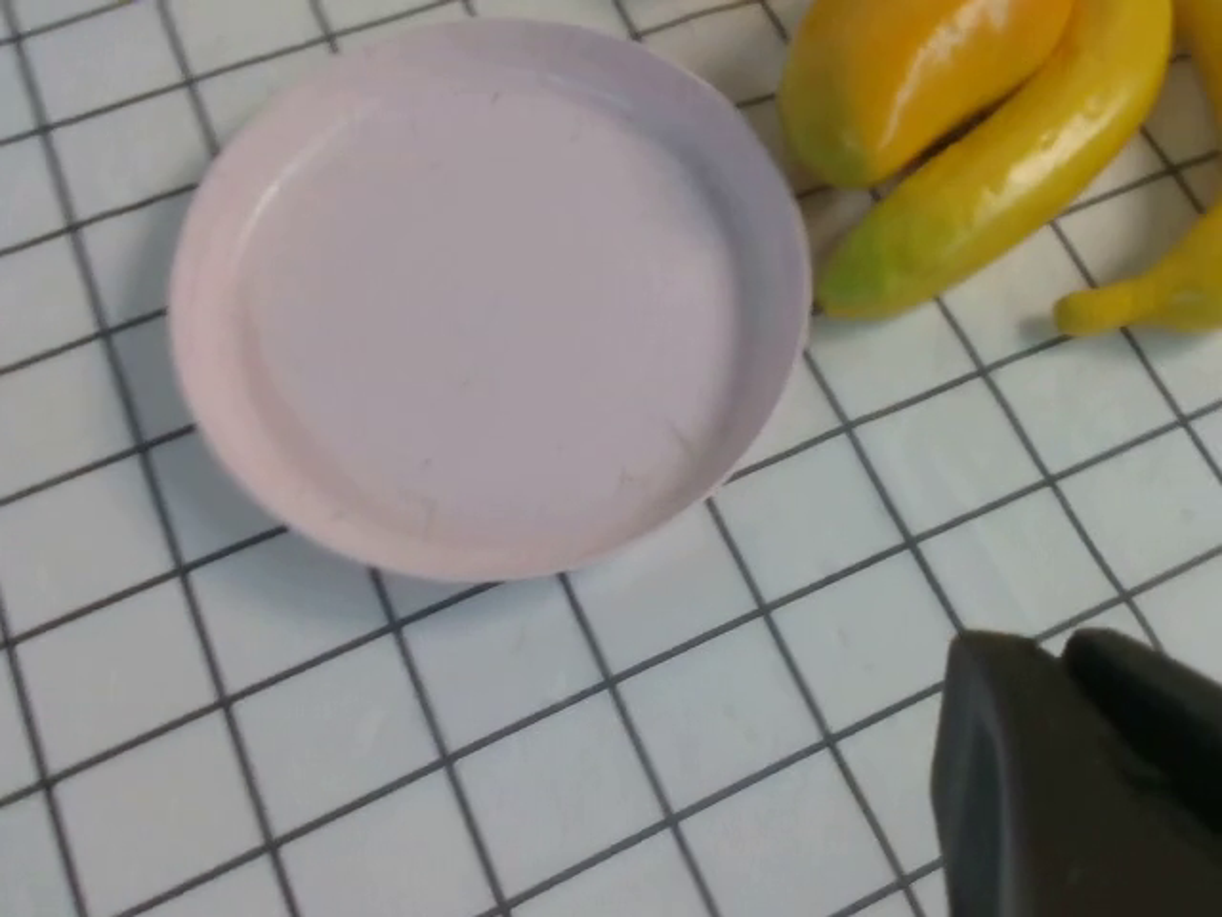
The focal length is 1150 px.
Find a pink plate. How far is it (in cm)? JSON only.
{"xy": [478, 285], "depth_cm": 34.6}
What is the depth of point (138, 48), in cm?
37.4
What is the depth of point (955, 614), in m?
0.322
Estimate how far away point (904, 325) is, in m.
0.353
